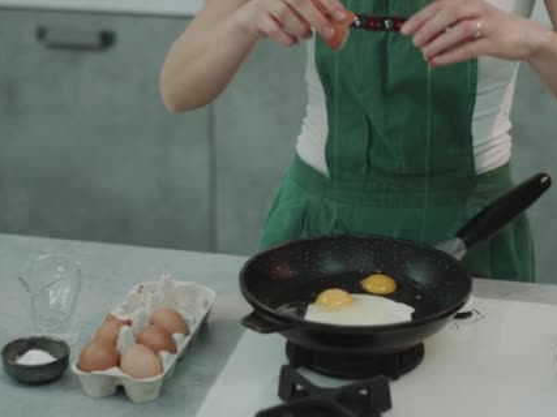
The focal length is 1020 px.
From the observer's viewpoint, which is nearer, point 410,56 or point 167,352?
point 167,352

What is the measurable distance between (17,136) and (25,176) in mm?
121

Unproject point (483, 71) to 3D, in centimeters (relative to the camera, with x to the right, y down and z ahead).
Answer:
(30, -20, 149)

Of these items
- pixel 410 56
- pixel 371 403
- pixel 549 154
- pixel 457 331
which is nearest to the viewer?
pixel 371 403

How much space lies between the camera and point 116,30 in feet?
8.72

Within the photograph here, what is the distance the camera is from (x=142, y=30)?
104 inches

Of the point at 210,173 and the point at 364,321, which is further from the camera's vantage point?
the point at 210,173

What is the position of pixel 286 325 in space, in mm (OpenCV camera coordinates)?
(8, 120, 1046)

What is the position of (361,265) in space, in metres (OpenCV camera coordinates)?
(0.11, 0.07, 1.29)

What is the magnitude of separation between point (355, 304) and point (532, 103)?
4.72ft

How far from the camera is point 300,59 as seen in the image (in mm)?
2554

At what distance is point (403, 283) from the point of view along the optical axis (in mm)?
1250

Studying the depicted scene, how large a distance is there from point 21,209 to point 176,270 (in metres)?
1.64

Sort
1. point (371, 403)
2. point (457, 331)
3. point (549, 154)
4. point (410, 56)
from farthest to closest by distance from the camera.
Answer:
point (549, 154) → point (410, 56) → point (457, 331) → point (371, 403)

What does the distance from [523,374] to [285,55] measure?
1567 mm

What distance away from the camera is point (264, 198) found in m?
2.73

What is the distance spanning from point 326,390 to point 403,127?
578 millimetres

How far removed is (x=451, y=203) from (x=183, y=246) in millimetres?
1424

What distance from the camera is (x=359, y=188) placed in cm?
152

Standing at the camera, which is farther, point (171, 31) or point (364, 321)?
point (171, 31)

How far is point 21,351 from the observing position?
1.14m

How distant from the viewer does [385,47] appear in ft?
4.84

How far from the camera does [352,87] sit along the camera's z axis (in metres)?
1.49
